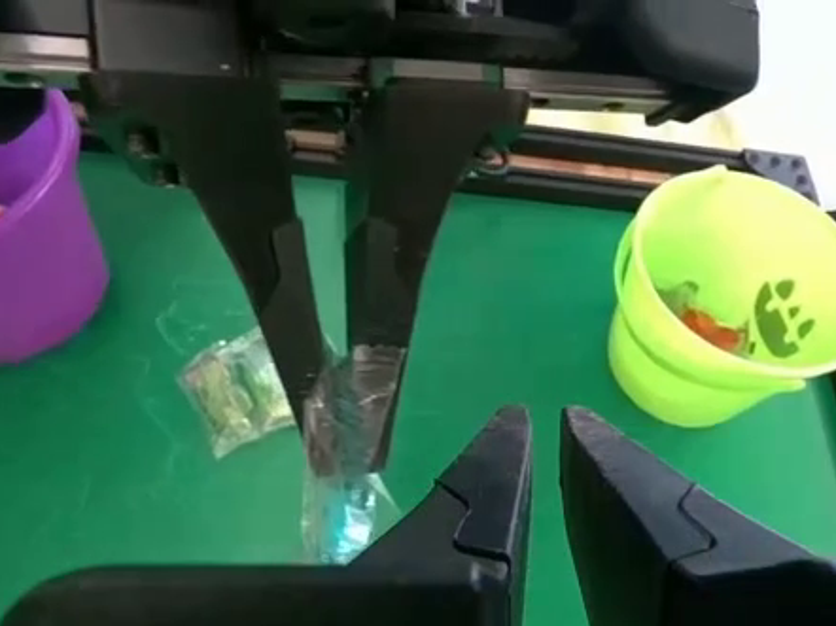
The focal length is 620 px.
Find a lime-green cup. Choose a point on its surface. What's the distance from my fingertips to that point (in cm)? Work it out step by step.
Where the fingertips would meet: at (562, 443), depth ≈ 10.9 cm
Lime-green cup: at (738, 295), depth ≈ 45.4 cm
Forward = object depth - fingertip depth = 45.4 - 10.9 = 34.5 cm
Right of the fingertips ≈ 16.4 cm
Down from the fingertips ≈ -5.0 cm
Straight-line distance = sqrt(forward^2 + right^2 + down^2) = sqrt(34.5^2 + 16.4^2 + (-5.0)^2) = 38.5 cm
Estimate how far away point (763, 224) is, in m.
0.413
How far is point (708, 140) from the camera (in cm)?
58.3
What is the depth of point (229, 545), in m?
0.348
